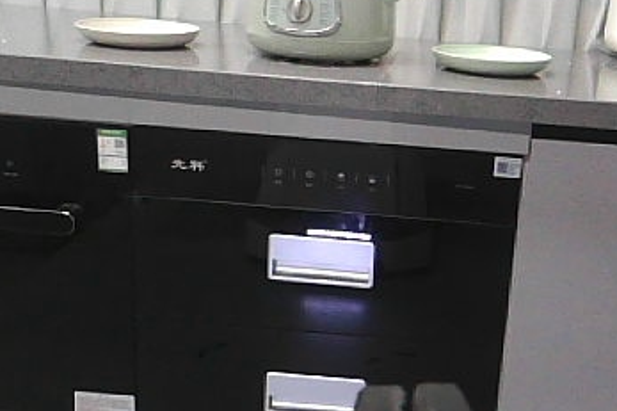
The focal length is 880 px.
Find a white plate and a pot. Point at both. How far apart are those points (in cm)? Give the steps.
White plate: at (150, 34), depth ≈ 140.4 cm
Pot: at (303, 16), depth ≈ 135.2 cm
Difference across the image ≈ 24.8 cm
Depth difference = 140.4 - 135.2 = 5.2 cm
Total distance = √(difference across the image² + depth difference²) = √(24.8² + 5.2²) = 25.3 cm
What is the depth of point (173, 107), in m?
1.311
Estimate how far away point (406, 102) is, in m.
1.276
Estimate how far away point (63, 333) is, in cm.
144.1
